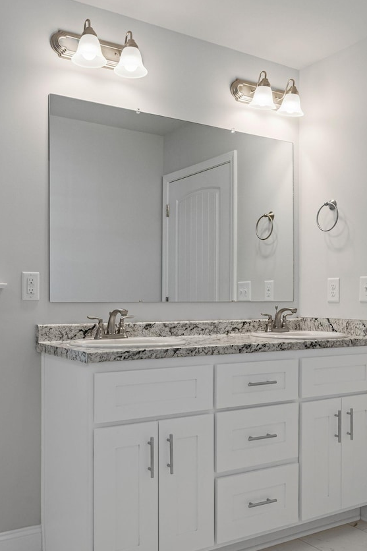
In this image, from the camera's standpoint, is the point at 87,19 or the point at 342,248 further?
the point at 342,248

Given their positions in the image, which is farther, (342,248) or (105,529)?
(342,248)

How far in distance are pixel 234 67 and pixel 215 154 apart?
1.61 feet

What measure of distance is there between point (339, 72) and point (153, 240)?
4.44 ft

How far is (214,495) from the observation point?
2.05m

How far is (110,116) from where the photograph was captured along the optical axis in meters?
2.49

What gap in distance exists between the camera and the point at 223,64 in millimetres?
2830

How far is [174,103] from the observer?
2.67 m

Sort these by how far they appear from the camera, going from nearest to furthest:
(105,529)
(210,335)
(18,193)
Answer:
(105,529) → (18,193) → (210,335)

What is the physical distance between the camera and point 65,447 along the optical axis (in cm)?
199

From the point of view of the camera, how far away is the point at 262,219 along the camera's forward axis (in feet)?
9.68

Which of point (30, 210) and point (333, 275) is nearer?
point (30, 210)

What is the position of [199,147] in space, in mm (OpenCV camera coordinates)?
(82, -634, 2717)

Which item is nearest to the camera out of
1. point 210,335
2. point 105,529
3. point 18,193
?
point 105,529

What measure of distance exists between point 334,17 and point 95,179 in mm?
1348

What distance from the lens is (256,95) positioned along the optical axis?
281 cm

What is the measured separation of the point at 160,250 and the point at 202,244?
236 millimetres

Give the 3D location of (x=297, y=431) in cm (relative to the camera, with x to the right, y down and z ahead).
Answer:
(48, 66, 227)

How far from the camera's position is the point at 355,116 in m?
2.78

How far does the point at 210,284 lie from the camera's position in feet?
8.95

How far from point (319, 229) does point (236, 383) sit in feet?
3.97

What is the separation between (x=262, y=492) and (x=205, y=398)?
486mm

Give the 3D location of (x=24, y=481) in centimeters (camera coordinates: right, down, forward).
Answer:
(-65, 84, 221)
